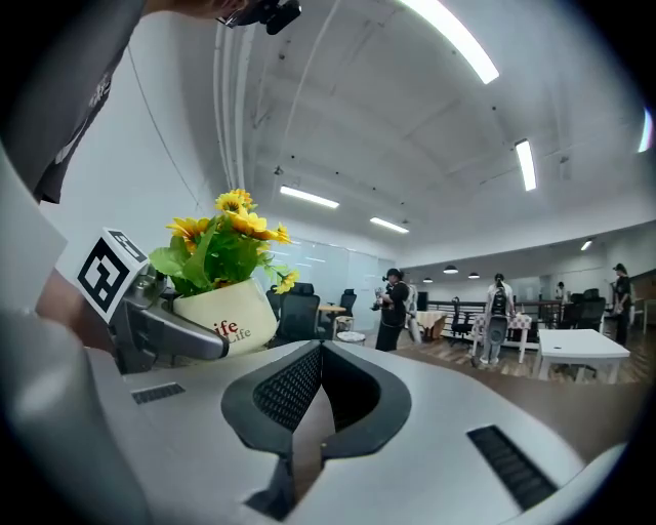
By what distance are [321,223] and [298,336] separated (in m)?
3.641

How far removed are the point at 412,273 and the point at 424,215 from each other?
8.057 ft

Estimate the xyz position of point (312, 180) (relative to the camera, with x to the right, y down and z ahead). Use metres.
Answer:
(-0.397, -2.126, 3.822)

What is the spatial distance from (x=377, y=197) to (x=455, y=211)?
8.429ft

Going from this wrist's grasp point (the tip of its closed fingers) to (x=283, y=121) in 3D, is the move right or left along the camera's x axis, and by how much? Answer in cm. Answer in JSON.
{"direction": "left", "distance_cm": 83.4}

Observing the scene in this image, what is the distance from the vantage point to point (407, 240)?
5594mm

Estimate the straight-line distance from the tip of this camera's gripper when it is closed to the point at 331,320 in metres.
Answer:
4.166

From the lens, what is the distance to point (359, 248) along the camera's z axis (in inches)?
210.22

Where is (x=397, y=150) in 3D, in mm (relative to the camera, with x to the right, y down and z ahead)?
(1509, -2390, 2746)

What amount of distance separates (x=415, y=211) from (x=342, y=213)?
102.32 inches

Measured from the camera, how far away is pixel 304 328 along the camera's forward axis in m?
2.044

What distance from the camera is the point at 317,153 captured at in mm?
3125

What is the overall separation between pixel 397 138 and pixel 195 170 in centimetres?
364.0

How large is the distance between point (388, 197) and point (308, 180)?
2476 mm

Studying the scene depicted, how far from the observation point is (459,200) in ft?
12.124

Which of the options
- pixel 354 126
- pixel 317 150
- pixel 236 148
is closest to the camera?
pixel 236 148

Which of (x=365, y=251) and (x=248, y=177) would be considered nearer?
(x=248, y=177)

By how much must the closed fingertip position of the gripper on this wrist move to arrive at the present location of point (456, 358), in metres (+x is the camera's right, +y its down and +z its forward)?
(2.521, 1.838, 2.071)

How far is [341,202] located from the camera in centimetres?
469.7

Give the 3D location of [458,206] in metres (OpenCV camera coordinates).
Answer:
(4.121, -1.708, 3.836)

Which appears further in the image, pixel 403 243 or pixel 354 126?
pixel 403 243

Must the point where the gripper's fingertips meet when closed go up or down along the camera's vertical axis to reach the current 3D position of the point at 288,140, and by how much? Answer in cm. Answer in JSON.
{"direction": "up", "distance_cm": 265.7}

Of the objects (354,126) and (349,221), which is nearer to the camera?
(354,126)

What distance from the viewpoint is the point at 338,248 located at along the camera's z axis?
4996 millimetres

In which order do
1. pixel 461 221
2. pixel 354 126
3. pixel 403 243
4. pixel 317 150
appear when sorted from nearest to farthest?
1. pixel 354 126
2. pixel 317 150
3. pixel 461 221
4. pixel 403 243

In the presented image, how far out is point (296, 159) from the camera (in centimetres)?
332.5

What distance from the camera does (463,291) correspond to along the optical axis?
4545mm
